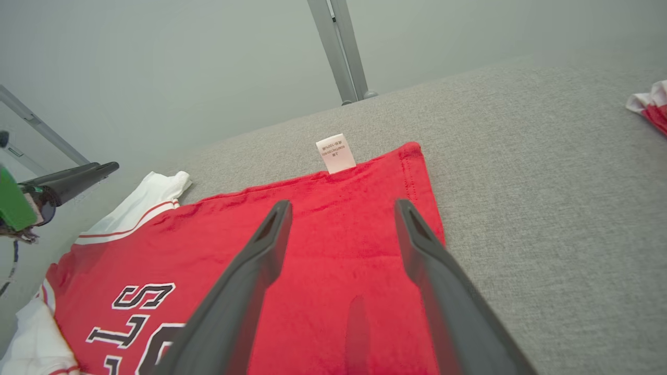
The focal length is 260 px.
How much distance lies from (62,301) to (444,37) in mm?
700

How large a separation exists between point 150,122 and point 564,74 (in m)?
0.904

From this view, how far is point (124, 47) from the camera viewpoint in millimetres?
567

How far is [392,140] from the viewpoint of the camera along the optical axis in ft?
0.843

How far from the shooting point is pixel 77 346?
0.203m

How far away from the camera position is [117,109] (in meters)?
0.709

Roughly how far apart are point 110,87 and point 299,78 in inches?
20.53

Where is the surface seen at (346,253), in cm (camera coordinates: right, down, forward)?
(1.0, 4.8, 18.1)

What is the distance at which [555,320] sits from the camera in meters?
0.123

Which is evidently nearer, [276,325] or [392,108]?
[276,325]

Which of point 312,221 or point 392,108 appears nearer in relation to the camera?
point 312,221

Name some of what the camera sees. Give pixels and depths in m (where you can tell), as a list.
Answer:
- grey metal post [338, 52]: 0.550 m
- crumpled garment [651, 104]

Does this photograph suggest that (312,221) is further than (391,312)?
Yes

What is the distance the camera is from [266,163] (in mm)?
307

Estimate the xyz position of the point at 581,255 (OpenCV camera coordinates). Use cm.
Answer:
(14.1, 3.9, 13.7)

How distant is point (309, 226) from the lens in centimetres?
21.0

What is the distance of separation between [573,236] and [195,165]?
42.0cm

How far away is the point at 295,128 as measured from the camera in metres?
0.359
